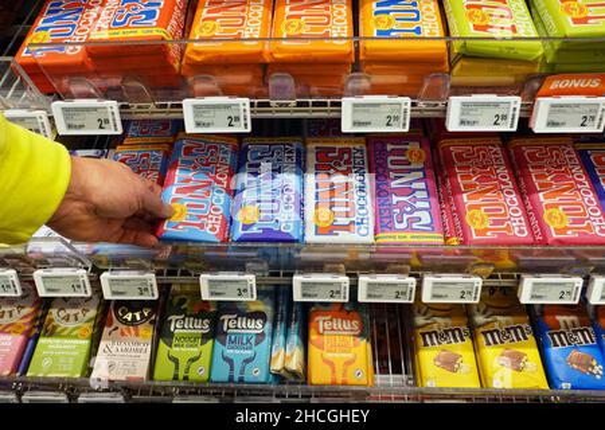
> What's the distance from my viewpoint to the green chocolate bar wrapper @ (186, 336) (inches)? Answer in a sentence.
The camera sees the green chocolate bar wrapper @ (186, 336) at a depth of 44.2 in.
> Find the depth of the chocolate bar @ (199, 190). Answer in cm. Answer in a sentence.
The camera sees the chocolate bar @ (199, 190) at a depth of 107.3 cm.
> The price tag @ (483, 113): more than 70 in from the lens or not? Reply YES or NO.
NO
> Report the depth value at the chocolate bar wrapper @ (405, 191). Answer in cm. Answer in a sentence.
The chocolate bar wrapper @ (405, 191) has a depth from the camera of 108.0 cm.
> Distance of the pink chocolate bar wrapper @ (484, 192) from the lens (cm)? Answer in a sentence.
From the lens, the pink chocolate bar wrapper @ (484, 192) is about 106.3 cm away.
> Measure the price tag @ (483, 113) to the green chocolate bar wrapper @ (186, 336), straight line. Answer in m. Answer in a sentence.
The distance separating the price tag @ (483, 113) and the green chocolate bar wrapper @ (186, 336) is roughly 0.461 m.
